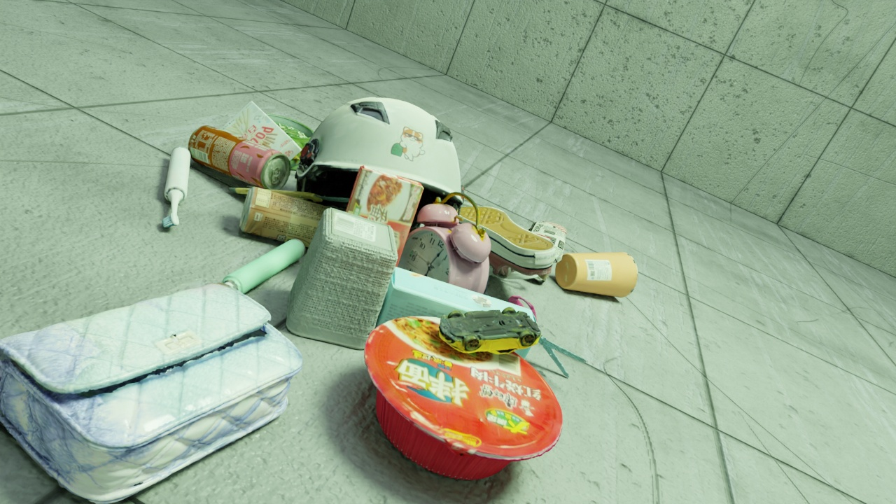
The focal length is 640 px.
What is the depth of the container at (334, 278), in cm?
67.6
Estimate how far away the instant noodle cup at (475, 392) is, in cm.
59.3
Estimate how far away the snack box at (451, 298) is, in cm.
71.3
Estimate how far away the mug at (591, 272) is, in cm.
106.8
